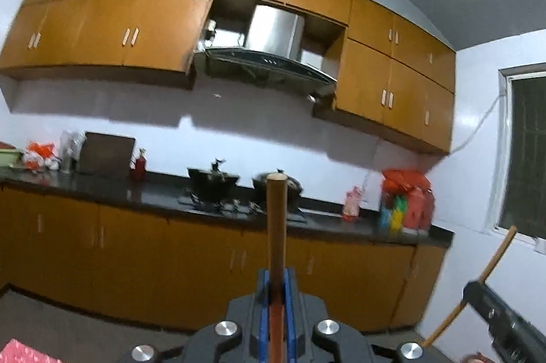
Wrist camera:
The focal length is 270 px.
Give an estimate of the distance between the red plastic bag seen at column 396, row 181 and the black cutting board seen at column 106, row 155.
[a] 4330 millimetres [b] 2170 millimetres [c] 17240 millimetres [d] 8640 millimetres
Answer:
[b] 2170 millimetres
